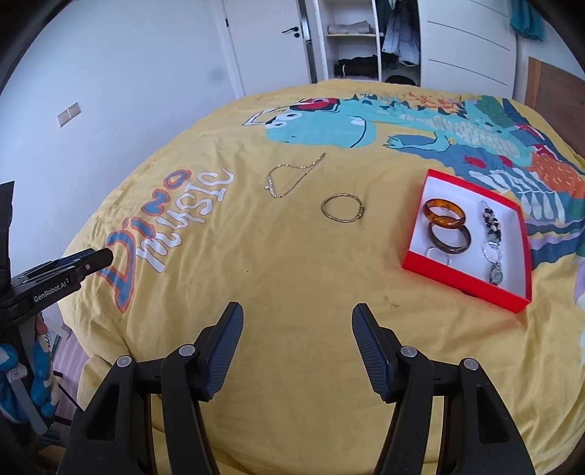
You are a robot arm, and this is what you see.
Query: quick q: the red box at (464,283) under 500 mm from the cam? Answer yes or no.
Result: yes
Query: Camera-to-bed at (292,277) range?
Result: 289 mm
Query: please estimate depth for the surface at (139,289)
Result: 296 mm
